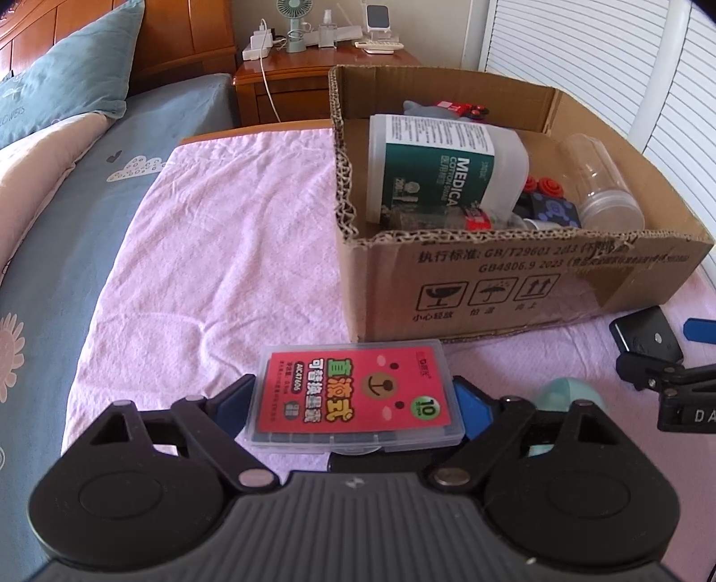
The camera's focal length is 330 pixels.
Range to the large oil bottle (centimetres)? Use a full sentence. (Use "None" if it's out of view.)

None

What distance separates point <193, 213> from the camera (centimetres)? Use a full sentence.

Point <193, 213> sits 23.3 cm from the camera.

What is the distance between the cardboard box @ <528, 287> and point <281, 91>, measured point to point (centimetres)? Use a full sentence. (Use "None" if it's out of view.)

The cardboard box @ <528, 287> and point <281, 91> are 77.4 cm apart.

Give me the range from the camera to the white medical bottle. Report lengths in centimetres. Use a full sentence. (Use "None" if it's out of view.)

Relative to the camera, the white medical bottle sits at a depth of 15.4 cm.

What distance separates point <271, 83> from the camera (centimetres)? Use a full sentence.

Along the camera's viewing axis, point <271, 83> is 65.1 cm out.

